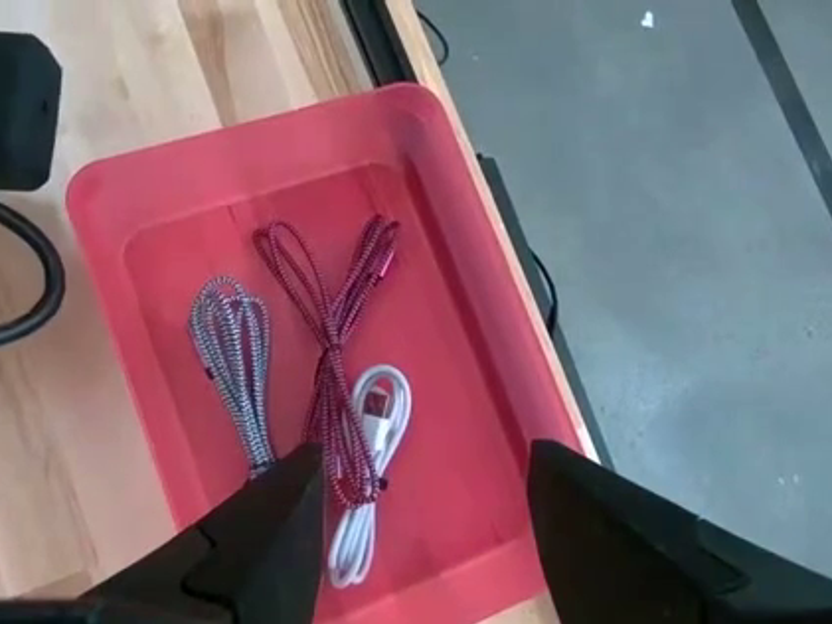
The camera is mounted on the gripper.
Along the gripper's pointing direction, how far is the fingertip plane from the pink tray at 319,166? about 0.289 meters
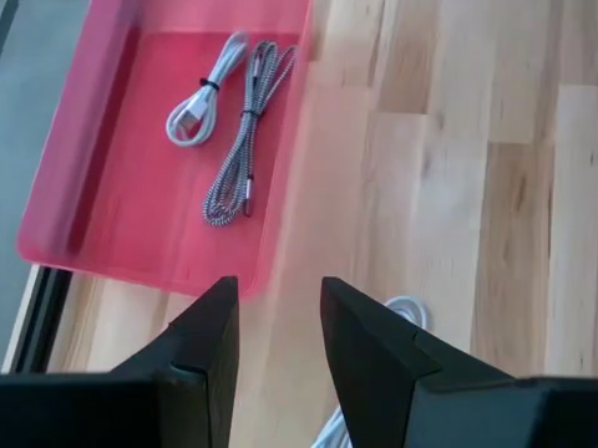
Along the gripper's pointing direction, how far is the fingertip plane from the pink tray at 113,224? about 0.231 meters
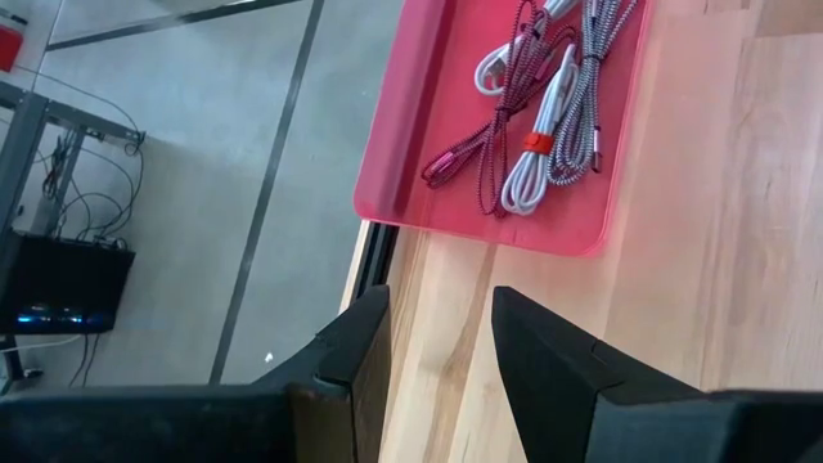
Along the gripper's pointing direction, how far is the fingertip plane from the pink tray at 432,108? about 0.300 meters
